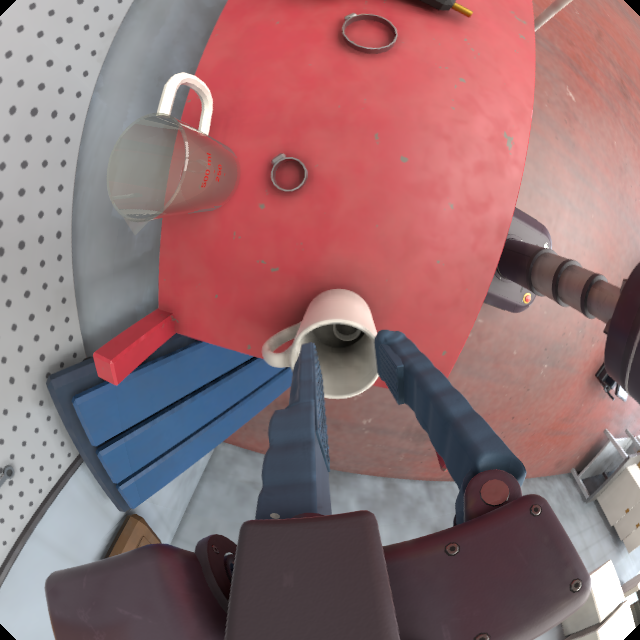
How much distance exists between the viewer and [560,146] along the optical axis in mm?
746

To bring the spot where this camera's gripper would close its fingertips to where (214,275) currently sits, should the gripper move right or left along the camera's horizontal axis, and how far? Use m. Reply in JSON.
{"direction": "left", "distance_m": 0.127}

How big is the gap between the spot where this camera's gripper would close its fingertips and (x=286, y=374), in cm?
89.0

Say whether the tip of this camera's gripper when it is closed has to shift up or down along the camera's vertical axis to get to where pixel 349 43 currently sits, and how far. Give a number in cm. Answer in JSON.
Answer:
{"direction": "up", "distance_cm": 33.1}

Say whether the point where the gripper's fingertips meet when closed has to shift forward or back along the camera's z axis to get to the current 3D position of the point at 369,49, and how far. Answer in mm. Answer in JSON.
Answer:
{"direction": "back", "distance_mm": 28}

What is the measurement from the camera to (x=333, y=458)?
1.630 meters

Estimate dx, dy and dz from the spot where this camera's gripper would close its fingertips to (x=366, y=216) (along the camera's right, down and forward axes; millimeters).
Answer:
(49, -140, 60)

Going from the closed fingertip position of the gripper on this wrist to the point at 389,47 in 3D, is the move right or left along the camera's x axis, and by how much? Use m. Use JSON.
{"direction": "right", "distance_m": 0.076}

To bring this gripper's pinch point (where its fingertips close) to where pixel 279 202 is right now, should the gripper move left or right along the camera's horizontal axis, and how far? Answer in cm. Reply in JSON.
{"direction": "left", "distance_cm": 4.3}

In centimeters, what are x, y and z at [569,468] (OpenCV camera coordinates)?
(281.2, 167.4, 169.7)

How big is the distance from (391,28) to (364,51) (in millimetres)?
53

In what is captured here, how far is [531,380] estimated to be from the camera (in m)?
1.280

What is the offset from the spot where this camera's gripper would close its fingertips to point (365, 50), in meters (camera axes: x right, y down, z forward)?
(0.049, -0.321, -0.024)

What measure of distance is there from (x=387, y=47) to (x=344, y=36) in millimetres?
48

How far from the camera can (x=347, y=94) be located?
0.682 ft

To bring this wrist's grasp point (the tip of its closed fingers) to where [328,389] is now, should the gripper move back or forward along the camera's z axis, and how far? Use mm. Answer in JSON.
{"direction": "forward", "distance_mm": 42}

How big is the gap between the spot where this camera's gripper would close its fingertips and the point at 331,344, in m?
0.115

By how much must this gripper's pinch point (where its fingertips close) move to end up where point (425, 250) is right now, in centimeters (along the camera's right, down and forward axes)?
(11.6, -10.8, 6.7)

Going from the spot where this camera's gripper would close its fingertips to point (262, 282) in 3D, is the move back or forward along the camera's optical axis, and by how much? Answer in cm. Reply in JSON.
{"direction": "forward", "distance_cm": 9.8}

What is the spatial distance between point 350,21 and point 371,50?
5.4 cm
